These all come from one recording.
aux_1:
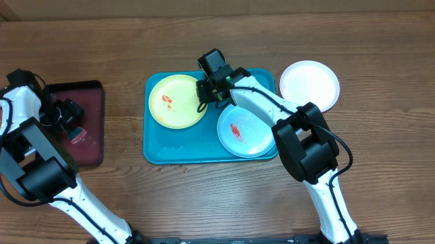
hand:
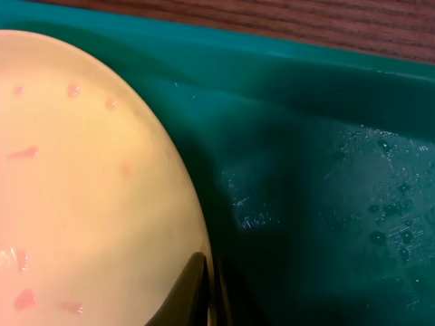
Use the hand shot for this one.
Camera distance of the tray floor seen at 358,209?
9.5 cm
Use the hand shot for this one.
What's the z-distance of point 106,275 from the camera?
10.9 cm
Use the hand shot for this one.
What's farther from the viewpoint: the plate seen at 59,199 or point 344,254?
the plate seen at 59,199
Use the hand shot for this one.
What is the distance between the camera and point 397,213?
9.2 cm
